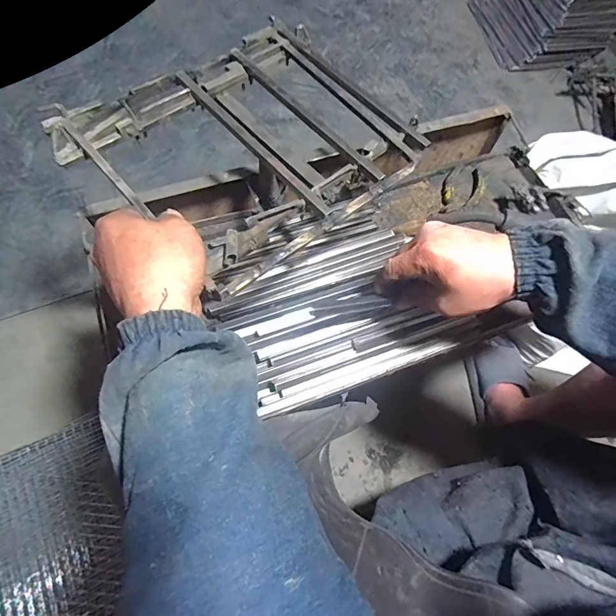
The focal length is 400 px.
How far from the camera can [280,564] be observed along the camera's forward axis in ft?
0.698

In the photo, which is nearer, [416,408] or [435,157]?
[435,157]

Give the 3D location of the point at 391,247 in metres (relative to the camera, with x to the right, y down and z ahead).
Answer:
(0.107, -0.077, 0.506)

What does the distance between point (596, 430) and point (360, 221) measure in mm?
454

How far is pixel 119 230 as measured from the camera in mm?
286

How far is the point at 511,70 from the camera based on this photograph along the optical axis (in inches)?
49.48

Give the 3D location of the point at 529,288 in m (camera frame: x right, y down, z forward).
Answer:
(0.183, -0.016, 0.329)

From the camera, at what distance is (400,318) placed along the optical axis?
1.474 feet

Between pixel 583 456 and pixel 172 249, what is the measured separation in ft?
1.628

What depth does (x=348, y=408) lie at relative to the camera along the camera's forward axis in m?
0.404

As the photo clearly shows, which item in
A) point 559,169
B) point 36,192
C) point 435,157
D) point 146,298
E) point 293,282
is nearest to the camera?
point 146,298

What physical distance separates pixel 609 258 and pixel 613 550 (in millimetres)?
273

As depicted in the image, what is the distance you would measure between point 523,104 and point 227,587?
4.856ft

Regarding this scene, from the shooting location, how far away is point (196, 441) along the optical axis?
0.228 m

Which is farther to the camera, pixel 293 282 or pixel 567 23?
pixel 567 23

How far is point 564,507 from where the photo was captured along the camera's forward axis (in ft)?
1.435

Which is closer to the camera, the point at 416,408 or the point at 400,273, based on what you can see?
the point at 400,273

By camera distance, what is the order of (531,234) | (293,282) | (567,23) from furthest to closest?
(567,23) → (293,282) → (531,234)

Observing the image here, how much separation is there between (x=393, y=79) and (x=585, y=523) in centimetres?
124.7

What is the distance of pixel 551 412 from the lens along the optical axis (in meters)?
0.611

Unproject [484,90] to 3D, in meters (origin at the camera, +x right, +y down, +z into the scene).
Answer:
(0.547, -0.676, 1.235)

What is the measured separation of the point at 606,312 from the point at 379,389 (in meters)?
0.563

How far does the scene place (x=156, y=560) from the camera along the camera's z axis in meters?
0.201
